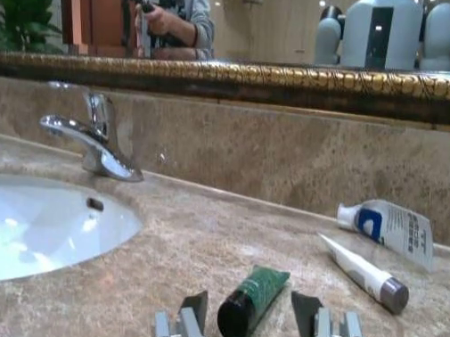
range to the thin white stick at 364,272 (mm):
297
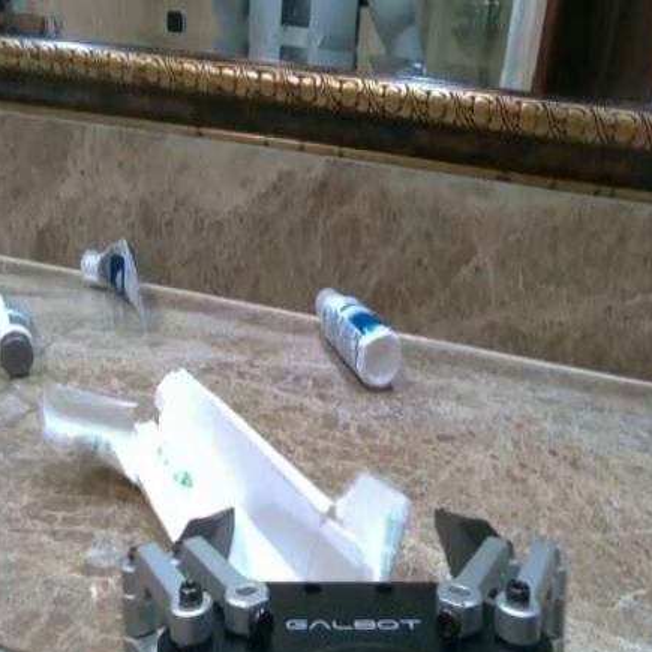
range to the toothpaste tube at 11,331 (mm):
345
